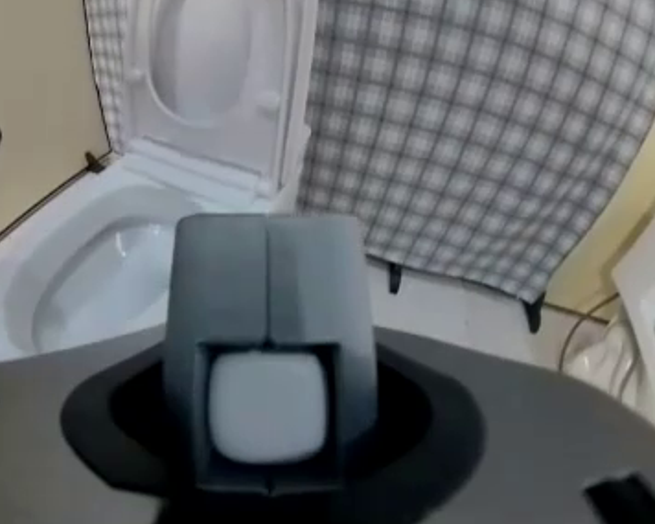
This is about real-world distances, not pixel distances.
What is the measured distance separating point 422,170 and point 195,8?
2.139 ft

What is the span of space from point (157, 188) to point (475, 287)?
108.5cm

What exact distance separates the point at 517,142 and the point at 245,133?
641 mm

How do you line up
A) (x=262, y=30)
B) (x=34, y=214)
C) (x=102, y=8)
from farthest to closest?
(x=34, y=214) → (x=102, y=8) → (x=262, y=30)

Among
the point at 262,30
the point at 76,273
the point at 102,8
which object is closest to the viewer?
the point at 262,30

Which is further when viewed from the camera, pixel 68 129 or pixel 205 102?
pixel 68 129

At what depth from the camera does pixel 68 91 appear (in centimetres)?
65.9

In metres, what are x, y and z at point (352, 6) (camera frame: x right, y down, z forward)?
(0.079, -0.520, 0.427)

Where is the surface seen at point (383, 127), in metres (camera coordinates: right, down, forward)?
(0.150, -0.322, 0.635)

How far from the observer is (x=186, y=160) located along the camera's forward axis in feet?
1.529

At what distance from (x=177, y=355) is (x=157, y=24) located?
0.569 meters

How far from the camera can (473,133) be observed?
60.3cm

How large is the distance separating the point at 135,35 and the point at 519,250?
1.148 metres

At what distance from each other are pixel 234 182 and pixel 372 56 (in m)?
0.418

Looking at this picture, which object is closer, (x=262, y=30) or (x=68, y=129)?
(x=262, y=30)

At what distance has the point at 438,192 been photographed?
29.29 inches

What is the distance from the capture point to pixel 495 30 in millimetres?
420

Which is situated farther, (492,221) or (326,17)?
(492,221)

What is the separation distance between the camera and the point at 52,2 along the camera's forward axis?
0.383m

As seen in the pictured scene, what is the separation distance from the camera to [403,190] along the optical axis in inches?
30.02

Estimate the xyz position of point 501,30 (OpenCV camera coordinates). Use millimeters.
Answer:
(394, -441, 417)

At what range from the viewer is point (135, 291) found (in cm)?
53.5

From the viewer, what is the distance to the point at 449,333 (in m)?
0.906
